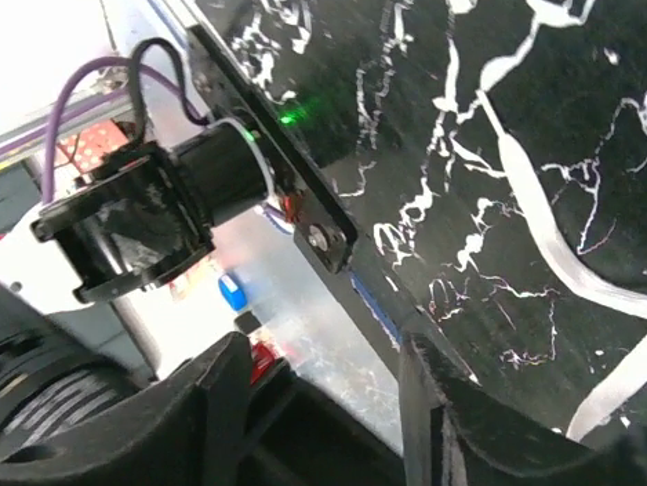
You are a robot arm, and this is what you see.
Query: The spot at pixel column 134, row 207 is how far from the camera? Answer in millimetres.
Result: Roughly 363 mm.
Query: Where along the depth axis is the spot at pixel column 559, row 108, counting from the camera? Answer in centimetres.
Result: Roughly 18.7 cm.
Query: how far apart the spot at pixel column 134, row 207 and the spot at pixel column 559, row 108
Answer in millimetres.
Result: Roughly 257 mm.
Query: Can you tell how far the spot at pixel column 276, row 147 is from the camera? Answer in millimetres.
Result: Roughly 401 mm.
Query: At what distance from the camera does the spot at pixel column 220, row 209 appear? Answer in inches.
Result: Roughly 16.1 in.
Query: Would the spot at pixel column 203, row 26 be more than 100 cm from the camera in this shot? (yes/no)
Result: No.
